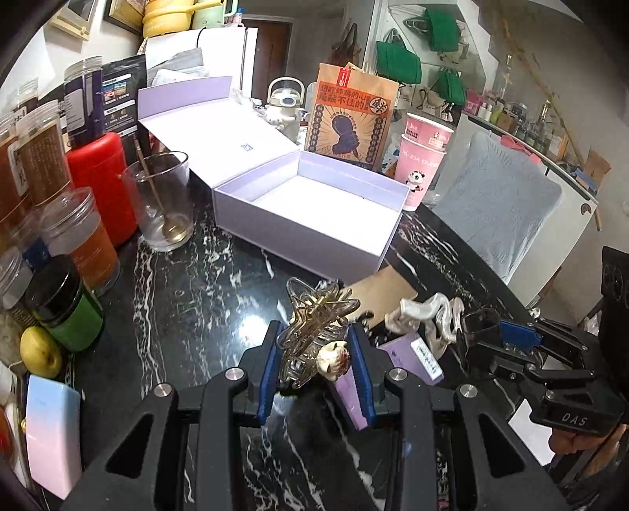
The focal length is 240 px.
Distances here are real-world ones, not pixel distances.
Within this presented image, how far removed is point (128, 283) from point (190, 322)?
0.106 metres

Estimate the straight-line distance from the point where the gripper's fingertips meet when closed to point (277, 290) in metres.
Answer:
0.130

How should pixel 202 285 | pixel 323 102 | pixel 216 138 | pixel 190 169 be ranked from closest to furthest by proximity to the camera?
pixel 202 285
pixel 190 169
pixel 216 138
pixel 323 102

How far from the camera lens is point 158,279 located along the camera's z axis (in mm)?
238

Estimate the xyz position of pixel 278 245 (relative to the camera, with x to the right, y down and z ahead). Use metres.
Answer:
(-0.041, -0.024, 0.283)

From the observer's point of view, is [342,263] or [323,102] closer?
[342,263]

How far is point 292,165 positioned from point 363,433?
0.429 metres

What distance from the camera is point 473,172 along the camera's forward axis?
73.8cm

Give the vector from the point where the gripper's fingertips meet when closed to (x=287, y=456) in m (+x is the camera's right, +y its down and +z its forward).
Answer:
(-0.020, 0.108, 0.008)

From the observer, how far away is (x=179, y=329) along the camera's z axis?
0.202 m

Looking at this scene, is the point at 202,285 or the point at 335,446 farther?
the point at 202,285

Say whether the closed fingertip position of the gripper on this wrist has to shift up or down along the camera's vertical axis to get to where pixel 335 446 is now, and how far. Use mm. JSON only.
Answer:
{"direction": "down", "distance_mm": 105}

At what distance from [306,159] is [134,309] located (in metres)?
0.383

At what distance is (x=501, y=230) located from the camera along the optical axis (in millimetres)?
677

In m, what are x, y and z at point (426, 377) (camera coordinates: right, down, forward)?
(0.088, 0.087, 0.160)

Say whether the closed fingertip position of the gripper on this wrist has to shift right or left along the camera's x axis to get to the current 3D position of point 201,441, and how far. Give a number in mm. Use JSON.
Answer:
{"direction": "left", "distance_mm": 30}

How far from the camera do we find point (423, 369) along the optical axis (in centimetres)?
16.4

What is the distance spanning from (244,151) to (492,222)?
84.7 centimetres

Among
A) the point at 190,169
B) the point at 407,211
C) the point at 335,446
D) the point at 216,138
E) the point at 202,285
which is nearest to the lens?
the point at 335,446

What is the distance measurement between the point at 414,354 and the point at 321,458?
0.111 metres

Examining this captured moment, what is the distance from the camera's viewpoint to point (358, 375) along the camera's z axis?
0.087m

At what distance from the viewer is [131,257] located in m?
0.253

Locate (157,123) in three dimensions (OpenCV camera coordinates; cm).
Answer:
(-25.3, -23.2, 28.0)

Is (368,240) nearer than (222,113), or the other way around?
(368,240)

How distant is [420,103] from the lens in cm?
186.0

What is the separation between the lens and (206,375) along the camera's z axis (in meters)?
0.176

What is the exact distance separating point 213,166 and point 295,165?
7.23 inches
